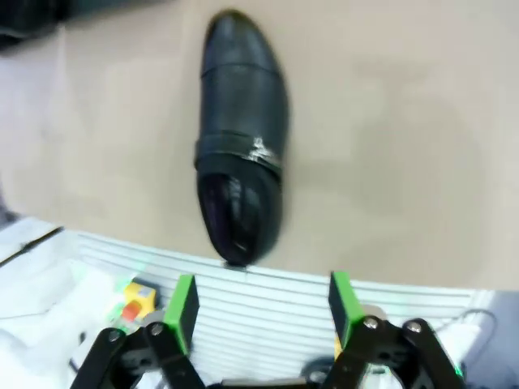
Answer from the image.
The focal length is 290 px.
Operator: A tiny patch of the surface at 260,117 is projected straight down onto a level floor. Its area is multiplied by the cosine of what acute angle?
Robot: 47 deg
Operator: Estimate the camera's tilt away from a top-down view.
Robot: 25 deg
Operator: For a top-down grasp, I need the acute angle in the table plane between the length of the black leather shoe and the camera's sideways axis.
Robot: 83 deg
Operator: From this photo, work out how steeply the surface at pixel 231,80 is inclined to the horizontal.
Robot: 23 deg
